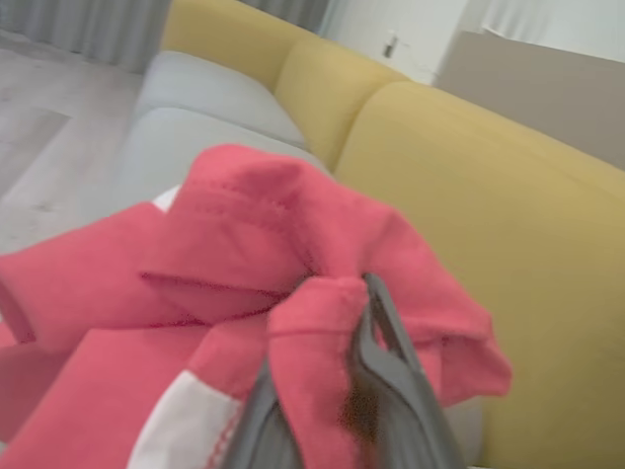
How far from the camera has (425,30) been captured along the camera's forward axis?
6.370ft

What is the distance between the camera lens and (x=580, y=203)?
0.70m

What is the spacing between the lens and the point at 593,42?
149.2 centimetres

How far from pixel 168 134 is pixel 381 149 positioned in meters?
0.54

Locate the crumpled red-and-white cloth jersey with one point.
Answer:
[215,265]

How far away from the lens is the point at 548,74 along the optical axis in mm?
1267

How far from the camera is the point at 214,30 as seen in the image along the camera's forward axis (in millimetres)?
2616

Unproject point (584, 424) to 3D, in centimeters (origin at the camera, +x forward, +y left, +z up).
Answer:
(63.2, -36.5, -25.5)

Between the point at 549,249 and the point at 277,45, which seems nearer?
the point at 549,249

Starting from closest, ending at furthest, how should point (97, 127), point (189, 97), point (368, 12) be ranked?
point (189, 97), point (97, 127), point (368, 12)

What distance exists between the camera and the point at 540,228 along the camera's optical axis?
73.3 cm

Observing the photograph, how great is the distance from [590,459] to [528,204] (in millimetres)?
386

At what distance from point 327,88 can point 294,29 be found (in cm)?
99.4

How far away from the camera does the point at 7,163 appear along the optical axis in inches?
60.33

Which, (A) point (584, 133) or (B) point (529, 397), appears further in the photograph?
(A) point (584, 133)

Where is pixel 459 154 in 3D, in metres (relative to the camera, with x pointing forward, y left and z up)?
(0.990, -0.298, 0.162)

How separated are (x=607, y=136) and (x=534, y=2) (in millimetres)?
941

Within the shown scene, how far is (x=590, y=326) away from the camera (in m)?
0.61
